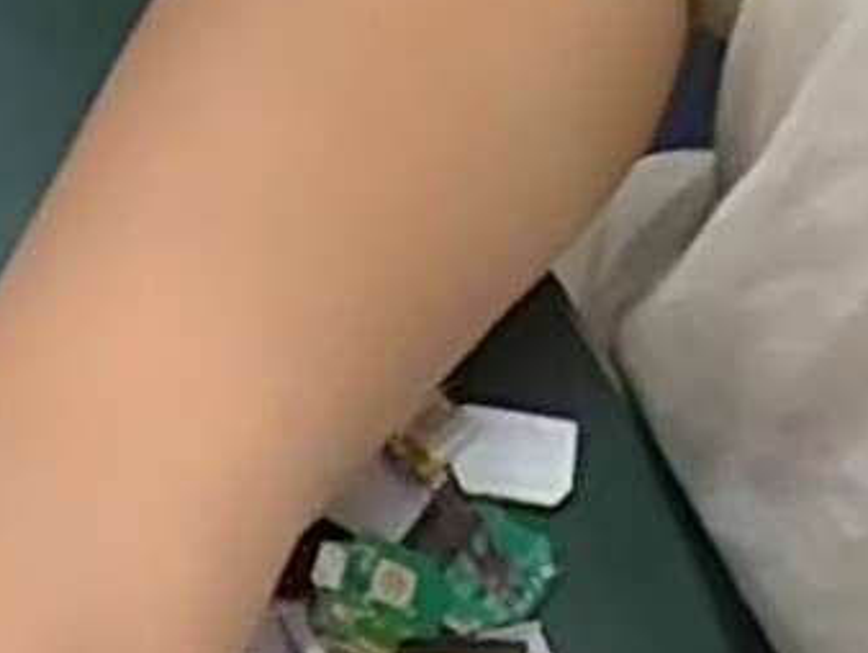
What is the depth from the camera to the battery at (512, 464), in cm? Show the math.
Edges: (448, 449), (577, 470)
True span parallel to the image plane ~ 2.4 cm
Span in pixels = sqrt((577 - 448)**2 + (470 - 449)**2) = 131 px
Focal length ~ 1950 px
Distance from the camera = focal length * true span / span in pixels = 1950 * 2.4 / 131 = 35.7 cm
